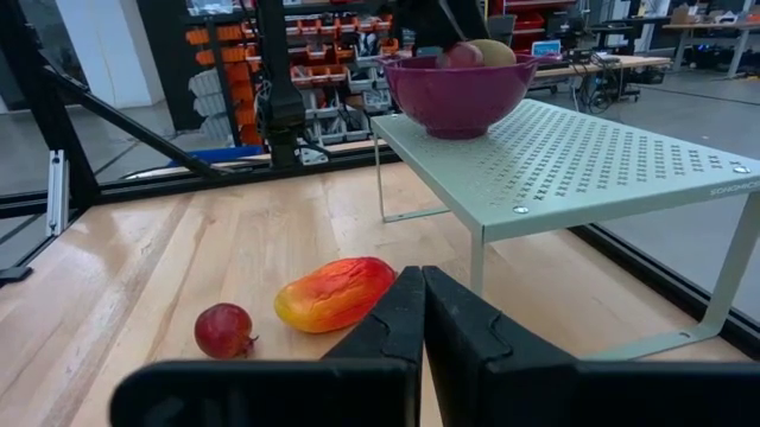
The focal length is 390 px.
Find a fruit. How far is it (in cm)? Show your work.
Pixel: (328, 300)
Endpoints: (285, 321), (391, 268)
Span in pixels = √((391 - 285)² + (321 - 268)²) = 119 px
Actual span ≈ 11.4 cm
Depth = focal length · actual span / span in pixels = 390 · 11.4 / 119 = 37.4 cm
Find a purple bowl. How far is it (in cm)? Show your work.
Pixel: (457, 100)
Endpoints: (395, 98), (523, 96)
Span in pixels = √((523 - 395)² + (98 - 96)²) = 128 px
Actual span ≈ 12.0 cm
Depth = focal length · actual span / span in pixels = 390 · 12.0 / 128 = 36.6 cm
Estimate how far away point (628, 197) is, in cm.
24.6
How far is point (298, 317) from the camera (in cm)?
35.2
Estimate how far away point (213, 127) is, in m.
2.949
